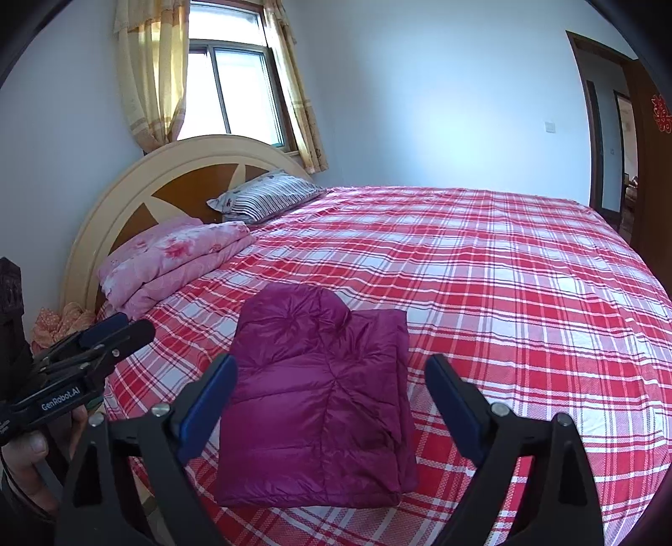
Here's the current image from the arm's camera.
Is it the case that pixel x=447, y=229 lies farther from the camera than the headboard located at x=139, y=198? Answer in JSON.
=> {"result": false}
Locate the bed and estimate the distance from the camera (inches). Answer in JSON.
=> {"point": [504, 273], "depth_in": 19.0}
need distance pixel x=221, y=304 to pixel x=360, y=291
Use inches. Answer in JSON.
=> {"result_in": 13.5}
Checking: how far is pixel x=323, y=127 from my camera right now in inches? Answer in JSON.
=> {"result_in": 84.6}
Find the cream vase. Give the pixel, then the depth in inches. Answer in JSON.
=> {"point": null, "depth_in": null}
